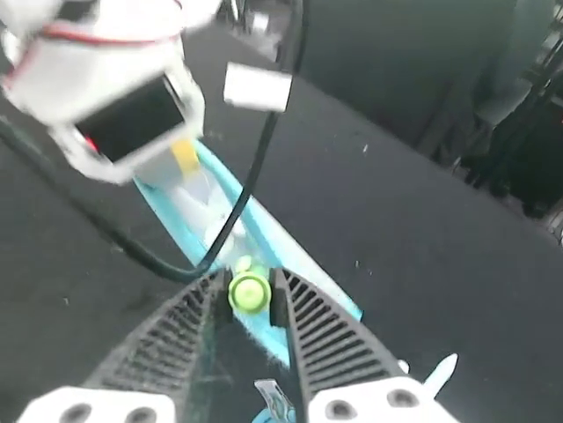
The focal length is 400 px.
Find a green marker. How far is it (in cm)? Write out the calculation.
Pixel: (249, 286)
Edges: (232, 280), (271, 292)
Size in pixels = √((271 - 232)² + (292 - 280)²) = 41 px
Actual size ≈ 1.2 cm
Depth = focal length × actual size / size in pixels = 400 × 1.2 / 41 = 11.7 cm
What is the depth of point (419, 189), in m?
0.438
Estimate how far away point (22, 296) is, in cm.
29.1
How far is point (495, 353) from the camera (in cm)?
32.8
